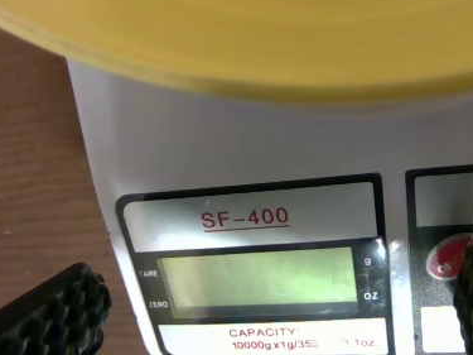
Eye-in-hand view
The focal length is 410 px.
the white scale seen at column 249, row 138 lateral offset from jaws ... 6 mm left
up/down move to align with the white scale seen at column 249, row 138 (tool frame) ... 30 mm up
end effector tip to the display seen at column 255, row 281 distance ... 15 mm
